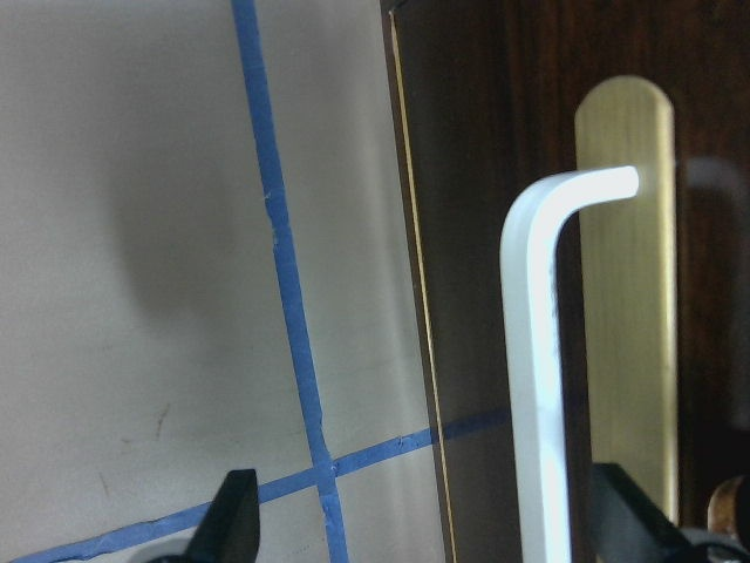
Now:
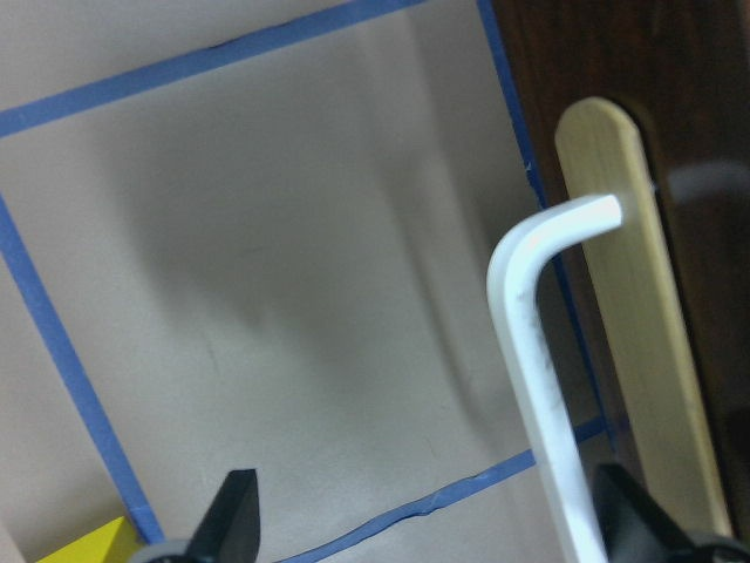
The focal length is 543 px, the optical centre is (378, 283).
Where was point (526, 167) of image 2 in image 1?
[266, 195]
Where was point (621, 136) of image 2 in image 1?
moved
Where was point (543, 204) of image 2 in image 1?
[278, 236]
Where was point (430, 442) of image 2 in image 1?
[104, 479]
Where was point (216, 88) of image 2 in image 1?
out of view
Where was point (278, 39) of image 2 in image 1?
out of view
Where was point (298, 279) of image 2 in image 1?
out of view
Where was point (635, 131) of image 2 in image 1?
moved
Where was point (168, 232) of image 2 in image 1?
out of view
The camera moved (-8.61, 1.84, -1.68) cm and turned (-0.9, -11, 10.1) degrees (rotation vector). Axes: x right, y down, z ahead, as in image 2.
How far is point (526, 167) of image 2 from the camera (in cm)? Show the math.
Match in image 1: (266, 195)
Lens distortion: small
With the camera's turn undone = (266, 195) rotated by (0.9, 11, -10.1) degrees = (357, 200)
Shift in x = 357 - 526 = -169 px
Pixels from centre = 357 - 378 = -21 px
Depth = (focal length * move right - pixels from centre * move ahead) / shift = (543 * (-8.61) - (-21) * (-1.68)) / (-169) = (-4675.23 - 35.28) / (-169) = -4710.51 / (-169) = 27.9 cm
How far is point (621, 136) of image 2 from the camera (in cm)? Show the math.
Match in image 1: it moved, so can't triangulate
Depth by eye ~ 13.7 cm
